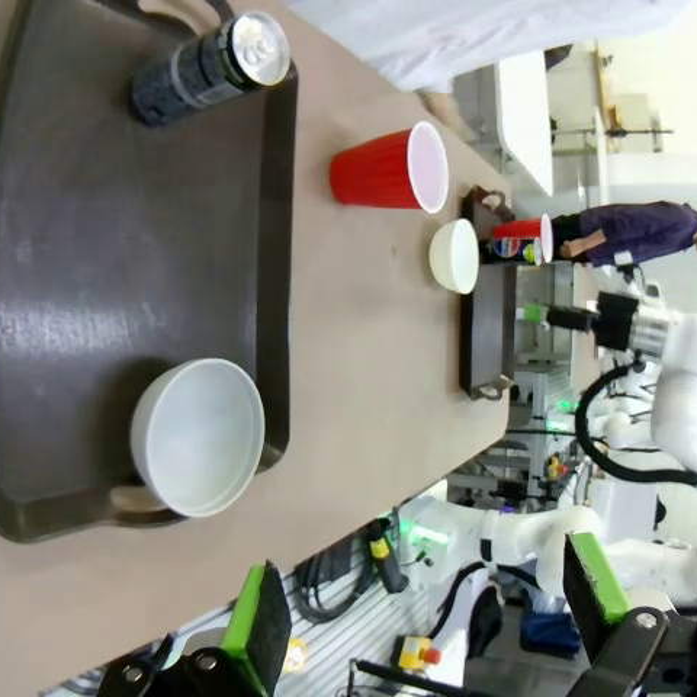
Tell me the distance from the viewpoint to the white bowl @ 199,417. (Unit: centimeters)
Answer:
40.5 cm
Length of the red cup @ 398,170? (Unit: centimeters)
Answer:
12.8 cm
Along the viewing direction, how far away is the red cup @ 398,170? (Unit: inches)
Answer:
19.4 in
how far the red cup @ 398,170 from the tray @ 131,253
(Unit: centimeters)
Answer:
26.9 cm
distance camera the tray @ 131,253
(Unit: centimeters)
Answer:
34.5 cm
